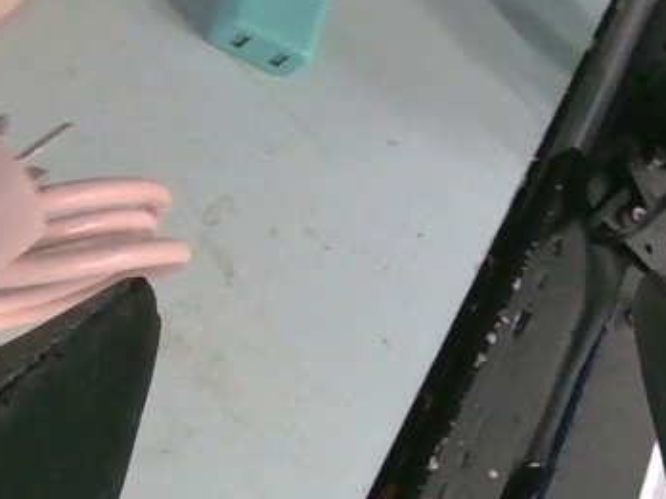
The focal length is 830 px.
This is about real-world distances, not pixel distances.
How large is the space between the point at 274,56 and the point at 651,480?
28.5 centimetres

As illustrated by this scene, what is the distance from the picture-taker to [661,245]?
46.0 cm

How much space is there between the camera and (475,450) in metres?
0.369

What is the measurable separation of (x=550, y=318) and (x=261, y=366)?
0.528 feet

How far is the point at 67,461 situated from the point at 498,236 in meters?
0.320

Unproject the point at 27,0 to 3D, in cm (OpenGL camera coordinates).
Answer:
(-11.2, 9.2, -30.9)

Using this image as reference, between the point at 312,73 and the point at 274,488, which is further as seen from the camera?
the point at 312,73

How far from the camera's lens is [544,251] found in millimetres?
419

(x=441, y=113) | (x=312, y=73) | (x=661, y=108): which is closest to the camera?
(x=312, y=73)

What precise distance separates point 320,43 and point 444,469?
0.198 metres

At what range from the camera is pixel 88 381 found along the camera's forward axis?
122mm

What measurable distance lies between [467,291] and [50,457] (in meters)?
0.299

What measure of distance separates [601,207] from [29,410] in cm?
38.0

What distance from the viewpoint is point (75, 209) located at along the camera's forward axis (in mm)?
207

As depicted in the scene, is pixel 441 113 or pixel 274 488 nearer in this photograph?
pixel 274 488

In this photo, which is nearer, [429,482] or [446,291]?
[429,482]

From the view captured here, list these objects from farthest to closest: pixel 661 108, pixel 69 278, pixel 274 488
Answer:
pixel 661 108 → pixel 274 488 → pixel 69 278

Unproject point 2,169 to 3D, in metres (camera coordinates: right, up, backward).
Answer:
(-0.065, 0.016, -0.169)

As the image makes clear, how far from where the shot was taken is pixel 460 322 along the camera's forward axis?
38.4cm

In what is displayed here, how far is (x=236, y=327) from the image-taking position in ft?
1.064

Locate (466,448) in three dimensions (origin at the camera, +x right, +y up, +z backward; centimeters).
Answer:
(6.0, -8.8, -36.6)

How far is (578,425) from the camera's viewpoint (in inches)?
15.78

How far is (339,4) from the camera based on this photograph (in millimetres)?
386
